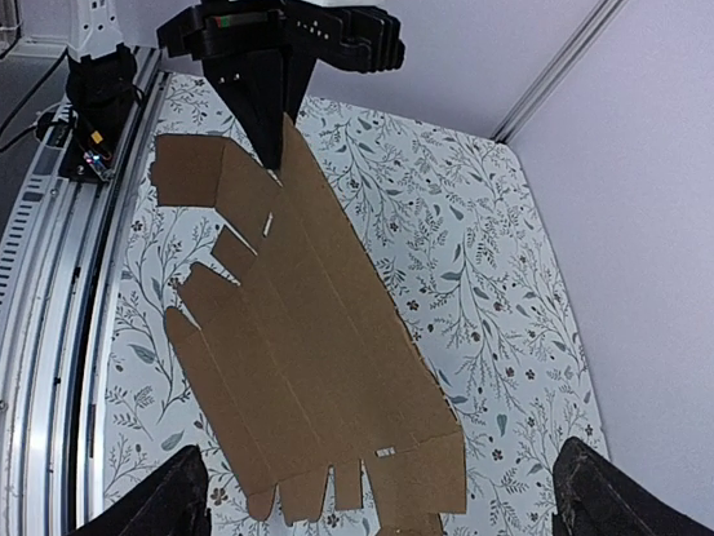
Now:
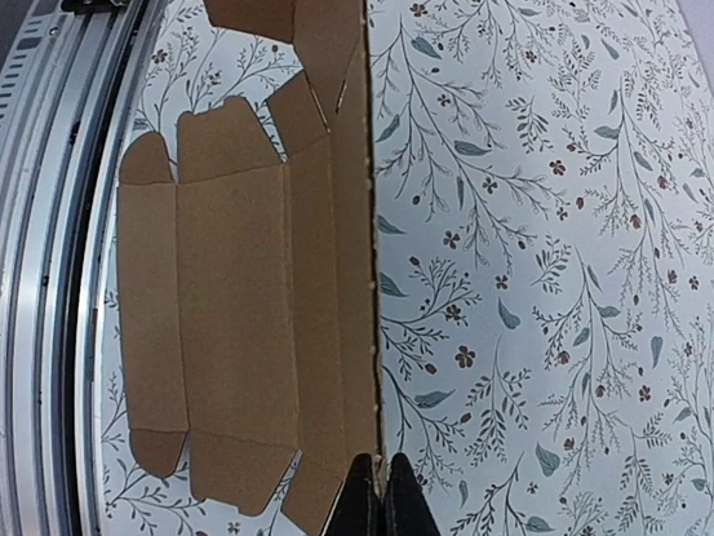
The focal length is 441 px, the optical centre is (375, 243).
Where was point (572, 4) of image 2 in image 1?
[428, 180]
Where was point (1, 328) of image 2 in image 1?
[19, 413]
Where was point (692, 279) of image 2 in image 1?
[528, 372]
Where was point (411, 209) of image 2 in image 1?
hidden
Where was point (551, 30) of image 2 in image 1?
[410, 204]
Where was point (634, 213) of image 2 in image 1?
[474, 331]
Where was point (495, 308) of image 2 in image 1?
hidden
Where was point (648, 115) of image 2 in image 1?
[486, 258]
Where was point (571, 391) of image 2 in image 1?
hidden
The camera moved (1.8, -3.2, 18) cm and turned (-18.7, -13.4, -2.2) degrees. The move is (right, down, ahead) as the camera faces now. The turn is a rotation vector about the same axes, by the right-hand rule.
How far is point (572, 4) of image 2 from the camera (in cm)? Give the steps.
Same point in image 1: (428, 180)
Lens distortion: too large to triangulate
Estimated depth: about 45.6 cm
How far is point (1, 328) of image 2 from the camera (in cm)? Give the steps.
Same point in image 1: (19, 413)
Lens distortion: too large to triangulate
Estimated depth: about 25.7 cm
